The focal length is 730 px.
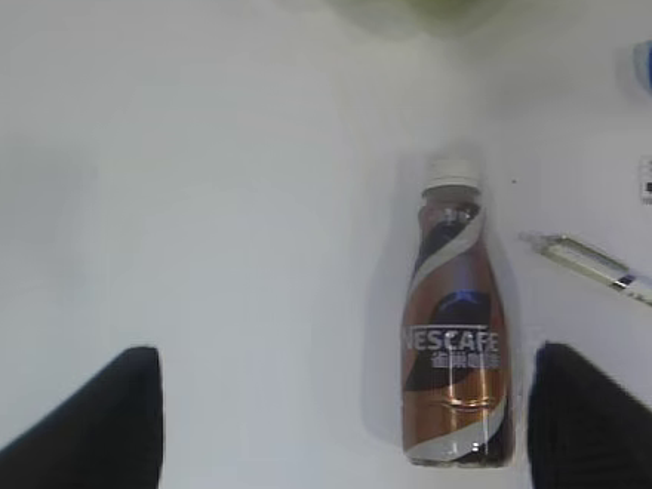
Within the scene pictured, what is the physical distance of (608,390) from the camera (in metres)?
0.102

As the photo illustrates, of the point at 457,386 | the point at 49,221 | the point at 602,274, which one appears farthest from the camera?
the point at 49,221

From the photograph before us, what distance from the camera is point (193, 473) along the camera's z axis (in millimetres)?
429

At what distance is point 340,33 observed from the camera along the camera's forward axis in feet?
1.489

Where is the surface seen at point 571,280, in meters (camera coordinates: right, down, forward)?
(0.144, 0.021, 0.429)

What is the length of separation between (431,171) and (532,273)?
8.7 cm

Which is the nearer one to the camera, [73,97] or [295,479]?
[295,479]

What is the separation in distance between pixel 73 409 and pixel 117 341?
1.173 ft

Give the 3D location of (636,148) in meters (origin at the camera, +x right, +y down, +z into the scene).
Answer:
(0.186, -0.058, 0.436)

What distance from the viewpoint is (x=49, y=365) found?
0.441 m

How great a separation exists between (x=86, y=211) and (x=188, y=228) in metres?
0.065

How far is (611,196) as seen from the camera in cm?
43.4

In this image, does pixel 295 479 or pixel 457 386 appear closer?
pixel 457 386

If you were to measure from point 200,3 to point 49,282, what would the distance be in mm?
198

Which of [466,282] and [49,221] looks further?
[49,221]

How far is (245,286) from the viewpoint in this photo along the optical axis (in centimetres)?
44.0

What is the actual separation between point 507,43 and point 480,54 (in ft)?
0.058

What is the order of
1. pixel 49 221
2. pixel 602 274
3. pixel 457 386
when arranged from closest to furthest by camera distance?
pixel 457 386 < pixel 602 274 < pixel 49 221

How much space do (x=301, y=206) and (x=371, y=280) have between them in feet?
0.202

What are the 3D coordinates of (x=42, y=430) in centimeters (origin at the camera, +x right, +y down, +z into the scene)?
(-3.5, 2.3, 9.2)

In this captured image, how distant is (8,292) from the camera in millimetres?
448

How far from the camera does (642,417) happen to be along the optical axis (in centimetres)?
9.5

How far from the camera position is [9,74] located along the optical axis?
18.23 inches
